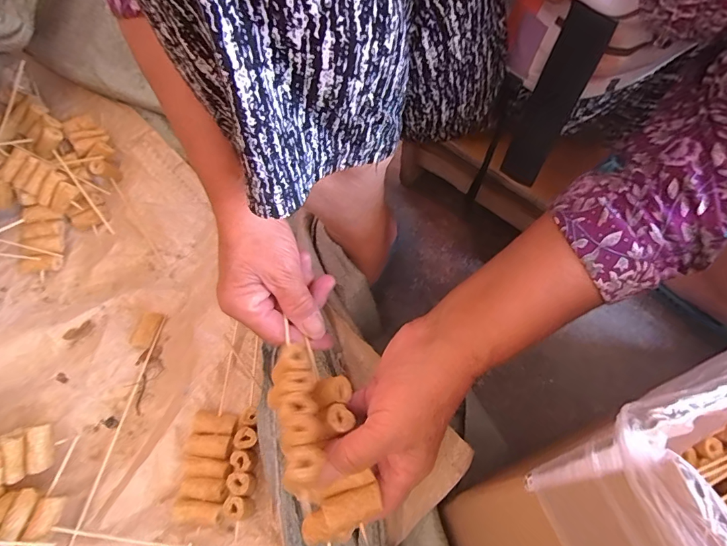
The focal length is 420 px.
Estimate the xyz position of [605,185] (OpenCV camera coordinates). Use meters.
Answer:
(0.146, -0.053, 0.254)

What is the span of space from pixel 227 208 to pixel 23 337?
336 millimetres

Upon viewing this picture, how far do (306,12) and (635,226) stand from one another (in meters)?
0.20

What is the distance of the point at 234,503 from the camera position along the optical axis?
34.8cm

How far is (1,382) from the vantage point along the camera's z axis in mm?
431

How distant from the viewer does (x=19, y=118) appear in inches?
19.88

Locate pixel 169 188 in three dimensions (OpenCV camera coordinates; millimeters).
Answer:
(-247, -107, 537)

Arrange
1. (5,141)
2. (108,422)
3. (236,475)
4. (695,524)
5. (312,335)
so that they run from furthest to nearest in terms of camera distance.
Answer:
(5,141), (108,422), (236,475), (312,335), (695,524)

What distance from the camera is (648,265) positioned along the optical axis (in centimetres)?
23.6

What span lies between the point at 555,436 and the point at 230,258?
35.9 cm

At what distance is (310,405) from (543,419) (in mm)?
295

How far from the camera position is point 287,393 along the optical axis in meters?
0.26

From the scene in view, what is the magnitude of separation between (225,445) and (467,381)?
0.25 metres

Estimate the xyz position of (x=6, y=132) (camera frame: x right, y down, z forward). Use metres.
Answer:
(-0.421, -0.165, 0.496)

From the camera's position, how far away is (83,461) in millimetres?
394

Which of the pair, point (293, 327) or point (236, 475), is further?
point (236, 475)

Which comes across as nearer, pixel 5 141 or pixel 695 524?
pixel 695 524

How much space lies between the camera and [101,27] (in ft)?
1.63

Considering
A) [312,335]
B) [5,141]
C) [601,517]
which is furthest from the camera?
[5,141]

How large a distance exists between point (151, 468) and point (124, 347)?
0.13m

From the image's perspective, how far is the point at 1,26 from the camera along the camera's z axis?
41.4 cm

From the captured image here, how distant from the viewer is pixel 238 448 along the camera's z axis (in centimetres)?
37.0

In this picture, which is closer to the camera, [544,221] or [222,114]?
[222,114]
